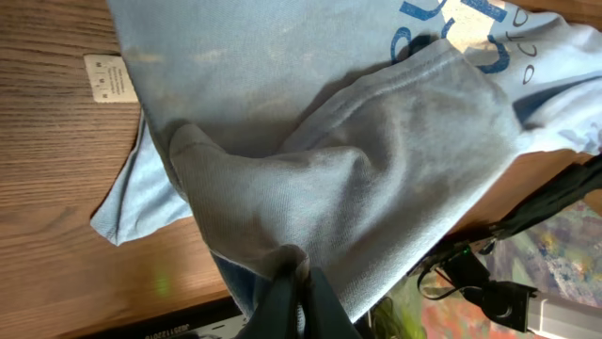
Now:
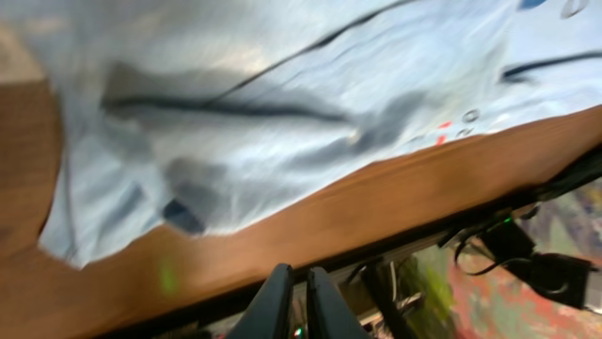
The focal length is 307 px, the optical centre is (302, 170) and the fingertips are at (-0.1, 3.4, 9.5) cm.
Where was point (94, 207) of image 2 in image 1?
[141, 195]
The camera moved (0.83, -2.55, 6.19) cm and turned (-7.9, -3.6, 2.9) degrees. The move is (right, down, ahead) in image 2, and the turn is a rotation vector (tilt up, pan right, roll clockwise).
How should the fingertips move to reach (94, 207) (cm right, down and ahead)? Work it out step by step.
Same point in image 1: (141, 195)
Lens distortion: small
Corrected for the turn = (141, 195) rotated by (7.9, 3.6, -2.9) degrees = (166, 160)
Shift in x = 166 - 94 = 72 px
Pixels from centre = 166 - 302 = -136 px
Depth = (focal length * move right - pixels from centre * move ahead) / shift = (307 * 0.83 - (-136) * 6.19) / 72 = (254.81 - (-841.84)) / 72 = 1096.65 / 72 = 15.2 cm
Right of the camera = (x - centre x) * depth / focal length = (94 - 302) * 15.2 / 307 = -10.3 cm
Down from the camera = (y - centre y) * depth / focal length = (207 - 170) * 15.2 / 307 = 1.8 cm
Offset = (right, down, depth) - fingertips = (-10.3, 1.8, 15.2) - (-0.1, 3.4, 9.5) = (-10.2, -1.6, 5.7) cm
Is that point where the fingertips would close? no
